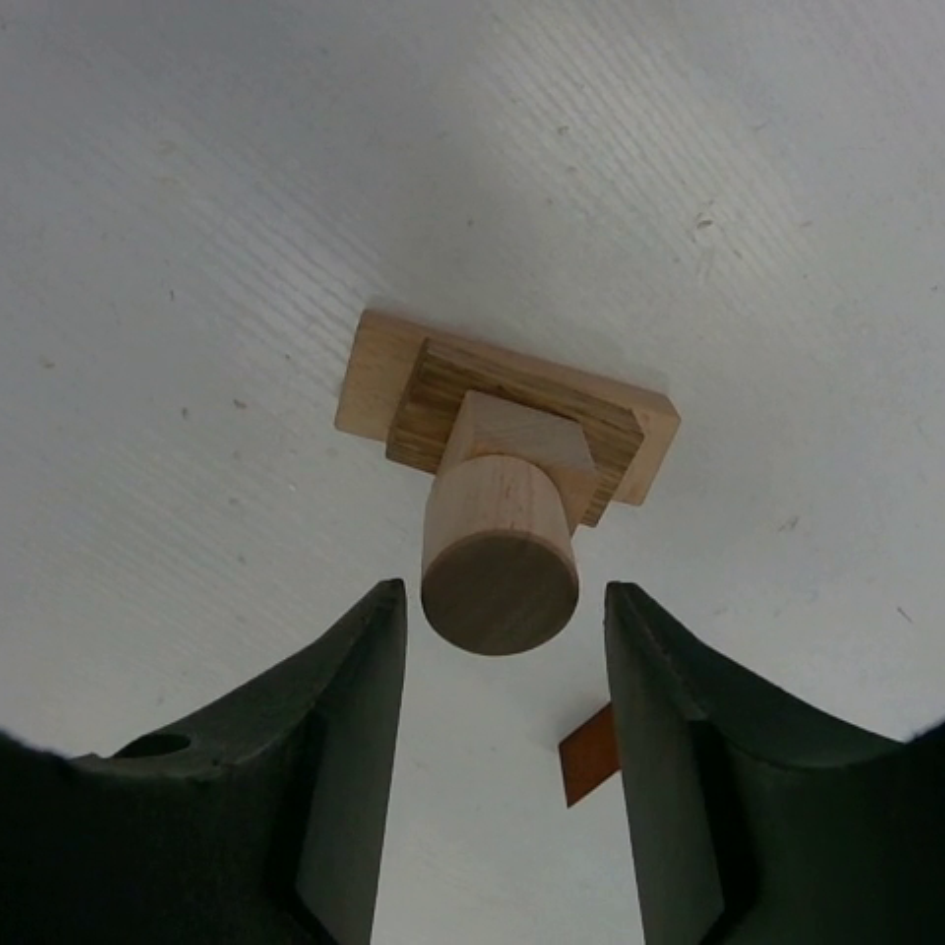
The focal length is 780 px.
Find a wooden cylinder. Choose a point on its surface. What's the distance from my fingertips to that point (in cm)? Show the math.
Where the fingertips would meet: at (512, 578), depth ~ 14.9 cm
Wooden cylinder: at (497, 562), depth ~ 13.6 cm
Ahead = object depth - fingertip depth = 13.6 - 14.9 = -1.3 cm
Right of the fingertips ~ -0.3 cm
Down from the fingertips ~ -0.4 cm
Distance = sqrt(ahead**2 + right**2 + down**2) = sqrt((-1.3)**2 + (-0.3)**2 + (-0.4)**2) = 1.4 cm
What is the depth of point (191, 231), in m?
0.19
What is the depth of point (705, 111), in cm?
18.0
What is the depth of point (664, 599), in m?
0.25
